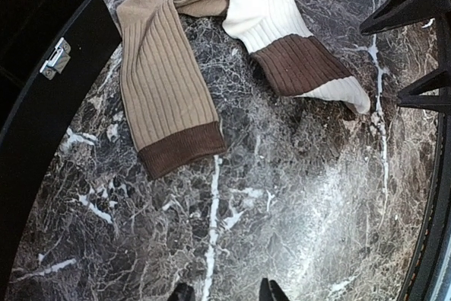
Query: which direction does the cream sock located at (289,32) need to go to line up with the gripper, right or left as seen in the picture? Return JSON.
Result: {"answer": "left"}
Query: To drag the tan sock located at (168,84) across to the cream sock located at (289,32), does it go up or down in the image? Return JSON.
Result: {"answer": "up"}
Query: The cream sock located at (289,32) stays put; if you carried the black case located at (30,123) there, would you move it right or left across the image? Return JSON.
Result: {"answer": "right"}
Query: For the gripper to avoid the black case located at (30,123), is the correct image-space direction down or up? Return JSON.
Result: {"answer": "down"}
